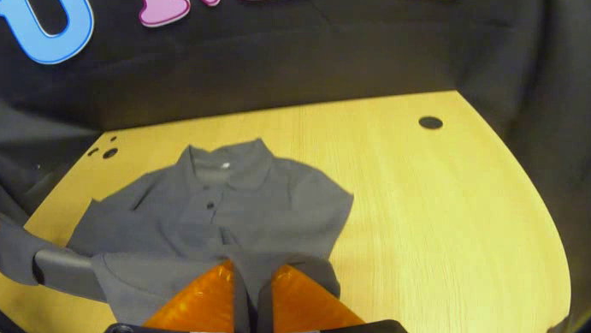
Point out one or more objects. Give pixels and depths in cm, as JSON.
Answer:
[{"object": "shirt", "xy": [227, 212], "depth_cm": 42.3}]

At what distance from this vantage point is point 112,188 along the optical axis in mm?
537

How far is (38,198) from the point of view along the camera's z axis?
27.95 inches

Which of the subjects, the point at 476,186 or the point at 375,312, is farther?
the point at 476,186

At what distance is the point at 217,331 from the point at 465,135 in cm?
54.6

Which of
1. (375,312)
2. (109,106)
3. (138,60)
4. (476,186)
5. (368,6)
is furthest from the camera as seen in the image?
(109,106)

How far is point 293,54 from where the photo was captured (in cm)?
53.8

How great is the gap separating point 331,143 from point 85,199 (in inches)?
23.32

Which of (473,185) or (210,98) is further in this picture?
(210,98)

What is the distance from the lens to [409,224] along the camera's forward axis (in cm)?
34.9

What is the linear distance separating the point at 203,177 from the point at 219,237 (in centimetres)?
17.2

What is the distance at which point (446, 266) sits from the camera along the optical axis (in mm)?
284

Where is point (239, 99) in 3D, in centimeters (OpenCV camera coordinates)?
(-13.8, -18.8, 65.1)

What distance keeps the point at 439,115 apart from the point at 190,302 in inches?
23.40

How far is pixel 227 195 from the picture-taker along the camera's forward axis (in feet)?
1.50

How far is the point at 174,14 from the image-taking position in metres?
0.43

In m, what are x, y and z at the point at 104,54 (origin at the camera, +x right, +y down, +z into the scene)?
(-0.442, -0.297, 0.479)

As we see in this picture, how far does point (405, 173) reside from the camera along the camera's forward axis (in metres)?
0.43
